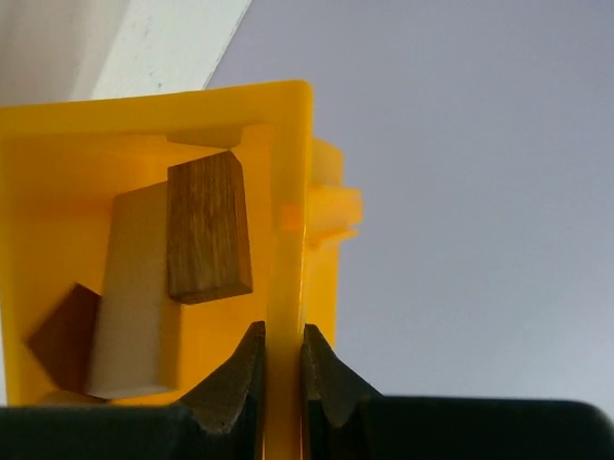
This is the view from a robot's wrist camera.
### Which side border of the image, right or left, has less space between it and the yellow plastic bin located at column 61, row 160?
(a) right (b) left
b

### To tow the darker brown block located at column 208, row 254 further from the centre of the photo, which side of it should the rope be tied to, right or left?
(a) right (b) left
b

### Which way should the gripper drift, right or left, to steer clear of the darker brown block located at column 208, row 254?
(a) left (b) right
b

